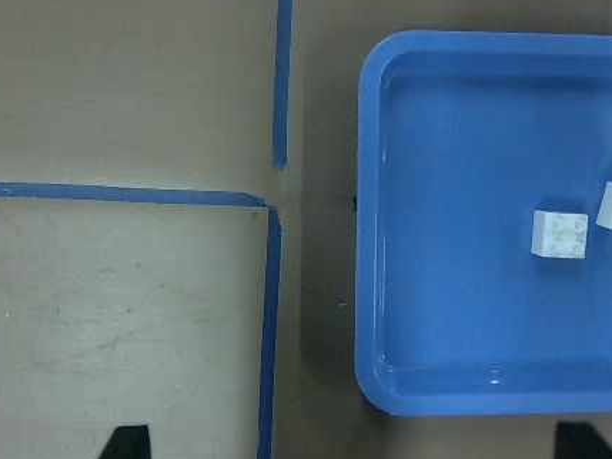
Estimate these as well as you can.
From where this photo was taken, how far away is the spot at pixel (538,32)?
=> 47.6 centimeters
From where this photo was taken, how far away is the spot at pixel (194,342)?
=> 48.5 centimeters
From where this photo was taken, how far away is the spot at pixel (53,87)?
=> 45.6 centimeters
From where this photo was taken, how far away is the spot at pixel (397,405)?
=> 47.0 centimeters
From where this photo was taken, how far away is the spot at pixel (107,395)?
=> 48.5 centimeters
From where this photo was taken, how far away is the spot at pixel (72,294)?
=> 47.4 centimeters
